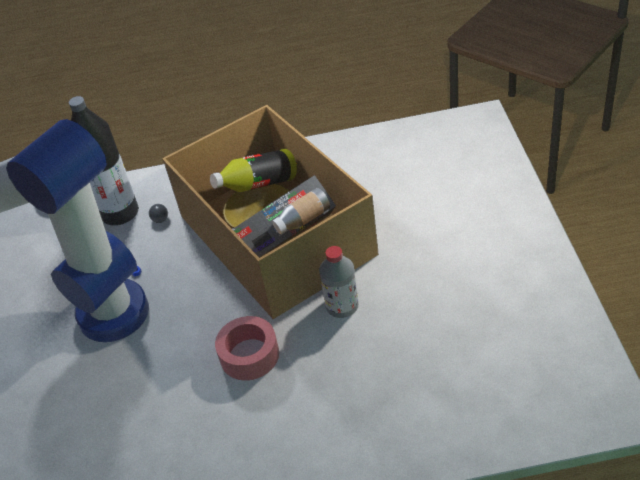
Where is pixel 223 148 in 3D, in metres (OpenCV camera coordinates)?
(-0.208, -0.198, 1.916)

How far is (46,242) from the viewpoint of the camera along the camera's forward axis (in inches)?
76.95

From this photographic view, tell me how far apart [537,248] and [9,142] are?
2427 millimetres

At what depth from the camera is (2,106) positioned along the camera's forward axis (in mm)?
3675

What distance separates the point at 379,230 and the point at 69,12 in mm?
2822

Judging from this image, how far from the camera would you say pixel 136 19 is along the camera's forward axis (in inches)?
158.53

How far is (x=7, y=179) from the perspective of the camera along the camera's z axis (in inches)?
59.11

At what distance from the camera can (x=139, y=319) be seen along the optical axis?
5.706 feet

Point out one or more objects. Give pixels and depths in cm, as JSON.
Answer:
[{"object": "bottle", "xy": [114, 177], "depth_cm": 188.0}]

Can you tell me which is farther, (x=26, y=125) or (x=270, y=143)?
(x=26, y=125)

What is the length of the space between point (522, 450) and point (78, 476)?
0.759 metres

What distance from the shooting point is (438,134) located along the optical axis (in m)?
2.050

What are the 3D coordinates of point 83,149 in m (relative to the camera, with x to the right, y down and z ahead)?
(-0.387, -0.148, 1.451)

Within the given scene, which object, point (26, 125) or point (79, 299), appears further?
point (26, 125)

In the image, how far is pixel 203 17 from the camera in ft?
13.027

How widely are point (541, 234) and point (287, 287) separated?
0.531 meters

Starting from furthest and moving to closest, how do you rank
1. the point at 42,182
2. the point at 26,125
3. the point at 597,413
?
1. the point at 26,125
2. the point at 597,413
3. the point at 42,182

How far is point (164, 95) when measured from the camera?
359.4cm
